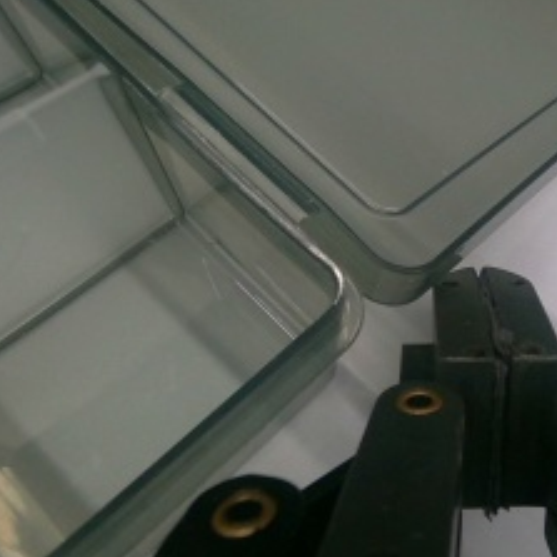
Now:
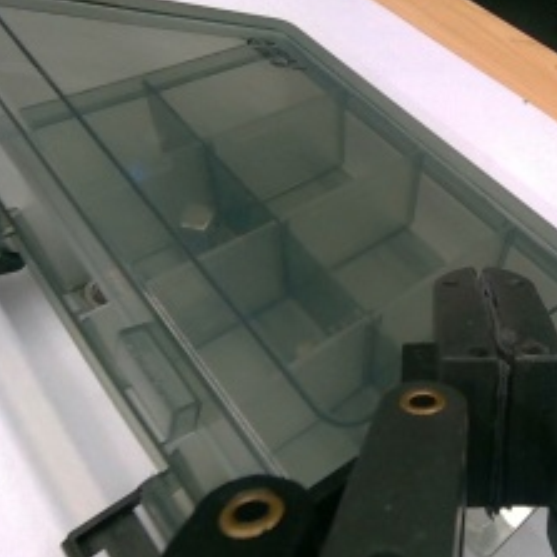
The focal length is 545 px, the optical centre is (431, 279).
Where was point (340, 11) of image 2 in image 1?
out of view
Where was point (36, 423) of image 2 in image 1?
out of view
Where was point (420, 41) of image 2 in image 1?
out of view
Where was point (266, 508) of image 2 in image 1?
on the gripper
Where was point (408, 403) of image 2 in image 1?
on the gripper
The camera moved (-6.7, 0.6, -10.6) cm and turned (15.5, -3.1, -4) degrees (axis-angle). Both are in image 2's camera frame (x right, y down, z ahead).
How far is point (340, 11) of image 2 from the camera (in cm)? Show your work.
Match in image 1: out of view, so can't triangulate
Depth: about 35.6 cm
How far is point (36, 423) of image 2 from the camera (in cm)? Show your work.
Match in image 1: out of view, so can't triangulate
Depth: about 16.8 cm
